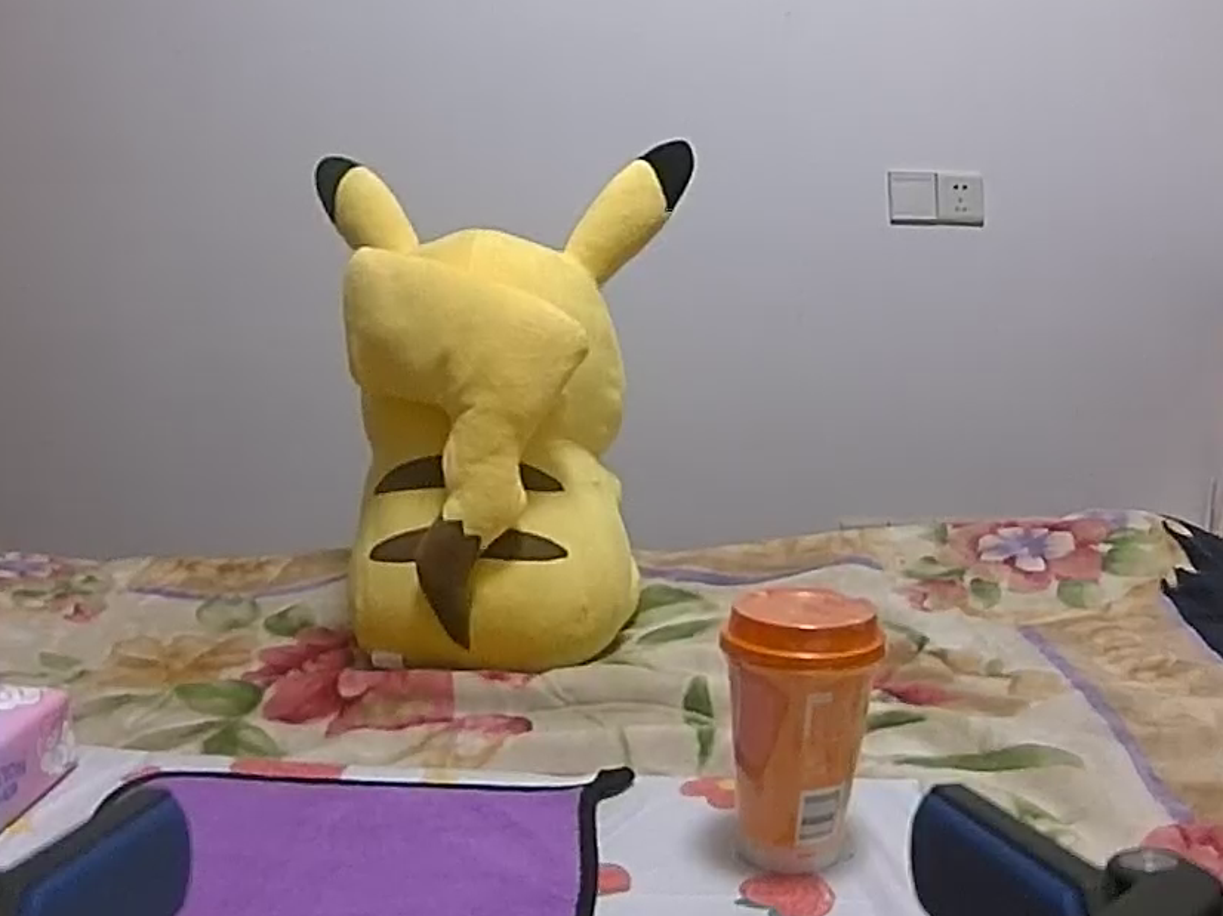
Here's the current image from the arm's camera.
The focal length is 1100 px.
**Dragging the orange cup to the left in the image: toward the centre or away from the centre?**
toward the centre

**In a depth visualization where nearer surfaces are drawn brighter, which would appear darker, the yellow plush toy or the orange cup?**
the yellow plush toy

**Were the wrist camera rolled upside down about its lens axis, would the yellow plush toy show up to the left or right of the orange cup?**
right

